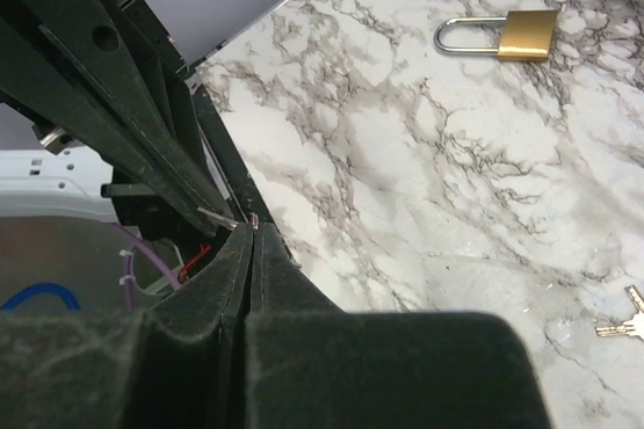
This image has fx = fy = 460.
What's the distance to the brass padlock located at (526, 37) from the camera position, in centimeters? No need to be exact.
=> 44 centimeters.
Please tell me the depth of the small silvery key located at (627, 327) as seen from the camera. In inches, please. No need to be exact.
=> 13 inches.
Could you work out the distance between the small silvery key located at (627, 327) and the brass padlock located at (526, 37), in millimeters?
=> 272 millimeters.
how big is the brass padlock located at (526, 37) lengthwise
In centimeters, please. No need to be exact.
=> 12 centimeters.
